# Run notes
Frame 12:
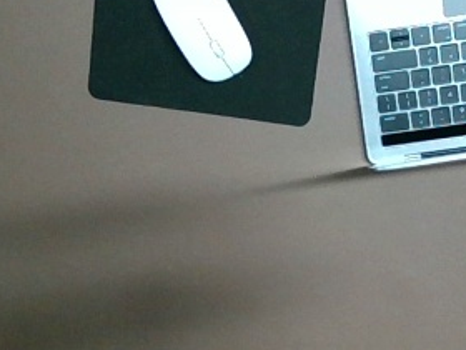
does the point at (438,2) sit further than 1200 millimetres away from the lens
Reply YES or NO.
NO
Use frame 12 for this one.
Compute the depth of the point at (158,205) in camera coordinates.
about 627 millimetres
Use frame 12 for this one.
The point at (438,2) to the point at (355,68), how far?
about 94 millimetres
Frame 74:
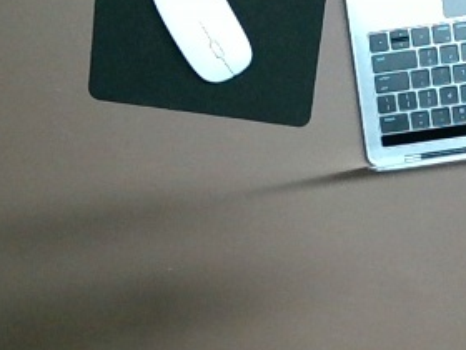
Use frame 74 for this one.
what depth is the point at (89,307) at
about 658 millimetres
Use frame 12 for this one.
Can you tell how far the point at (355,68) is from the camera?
about 568 millimetres
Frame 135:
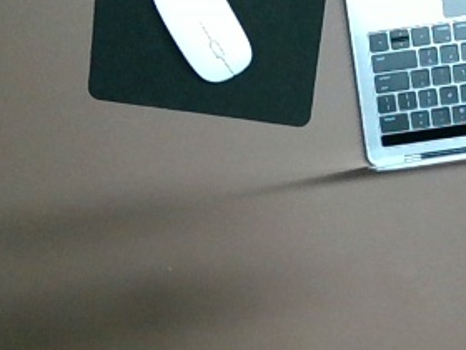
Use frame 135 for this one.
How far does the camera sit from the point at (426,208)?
about 583 millimetres
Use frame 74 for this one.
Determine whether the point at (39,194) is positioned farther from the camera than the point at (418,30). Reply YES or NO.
YES
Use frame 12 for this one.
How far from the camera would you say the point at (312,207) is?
about 602 millimetres
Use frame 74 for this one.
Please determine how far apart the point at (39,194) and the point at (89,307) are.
about 119 millimetres
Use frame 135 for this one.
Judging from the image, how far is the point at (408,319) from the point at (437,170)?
about 146 millimetres
